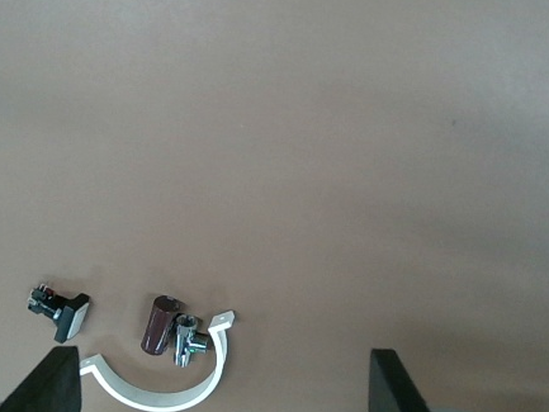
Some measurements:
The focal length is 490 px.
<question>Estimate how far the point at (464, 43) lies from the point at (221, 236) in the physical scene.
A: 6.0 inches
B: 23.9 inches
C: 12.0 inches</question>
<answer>C</answer>
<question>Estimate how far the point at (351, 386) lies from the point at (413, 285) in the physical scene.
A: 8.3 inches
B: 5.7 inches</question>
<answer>B</answer>
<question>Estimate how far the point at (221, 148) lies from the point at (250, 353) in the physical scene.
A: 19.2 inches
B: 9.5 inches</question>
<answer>B</answer>
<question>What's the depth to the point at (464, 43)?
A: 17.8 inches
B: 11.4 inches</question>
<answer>A</answer>
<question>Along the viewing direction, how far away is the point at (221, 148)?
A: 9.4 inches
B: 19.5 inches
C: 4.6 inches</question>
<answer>B</answer>
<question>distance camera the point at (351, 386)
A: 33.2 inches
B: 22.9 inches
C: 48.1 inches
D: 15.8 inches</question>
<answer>B</answer>
